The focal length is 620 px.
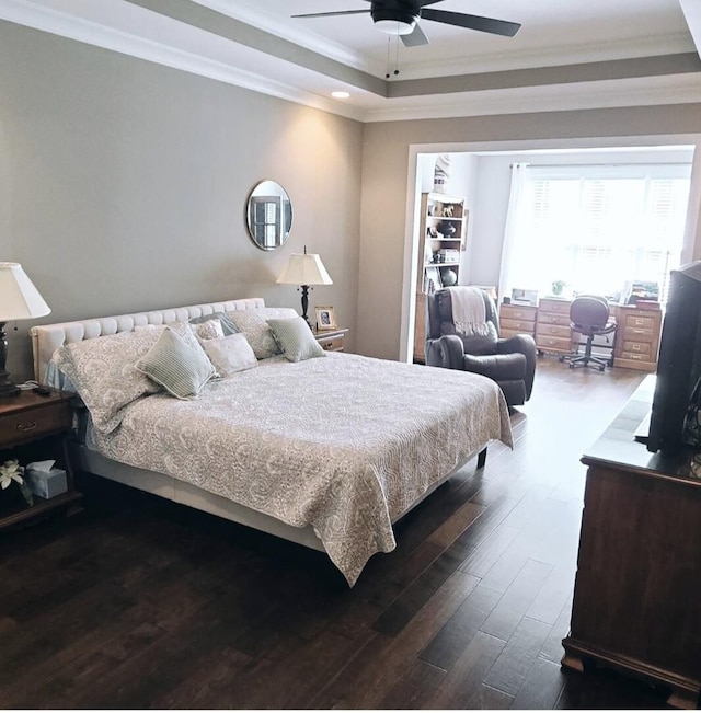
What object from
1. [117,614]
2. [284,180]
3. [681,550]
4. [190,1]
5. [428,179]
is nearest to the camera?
[681,550]

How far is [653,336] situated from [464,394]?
470 centimetres

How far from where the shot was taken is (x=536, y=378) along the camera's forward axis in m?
6.89

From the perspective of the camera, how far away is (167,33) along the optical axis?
3.59 metres

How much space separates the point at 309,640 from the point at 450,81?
4.28 metres

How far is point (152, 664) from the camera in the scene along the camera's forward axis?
2.21 metres

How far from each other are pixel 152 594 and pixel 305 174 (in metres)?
3.78

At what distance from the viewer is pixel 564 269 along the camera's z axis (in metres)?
8.29

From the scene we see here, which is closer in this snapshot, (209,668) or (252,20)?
(209,668)

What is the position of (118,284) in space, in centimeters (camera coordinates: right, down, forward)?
(-145, -45, 389)

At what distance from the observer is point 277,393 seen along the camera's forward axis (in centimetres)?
349

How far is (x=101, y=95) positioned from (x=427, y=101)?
9.12ft

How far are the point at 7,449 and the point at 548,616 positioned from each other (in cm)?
282

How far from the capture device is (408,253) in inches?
235

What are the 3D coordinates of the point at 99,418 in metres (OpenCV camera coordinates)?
(-1.29, 0.32, 3.19)

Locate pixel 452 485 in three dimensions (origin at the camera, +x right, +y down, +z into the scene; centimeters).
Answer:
(64, 81, 389)

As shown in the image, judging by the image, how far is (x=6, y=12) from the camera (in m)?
3.09

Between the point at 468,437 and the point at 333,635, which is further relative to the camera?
the point at 468,437

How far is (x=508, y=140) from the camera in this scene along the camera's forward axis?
5223 mm

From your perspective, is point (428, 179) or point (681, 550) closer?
point (681, 550)

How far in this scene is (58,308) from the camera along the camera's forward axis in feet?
11.7

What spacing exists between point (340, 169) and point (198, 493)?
146 inches

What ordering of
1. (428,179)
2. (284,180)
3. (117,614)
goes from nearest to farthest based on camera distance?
(117,614) < (284,180) < (428,179)
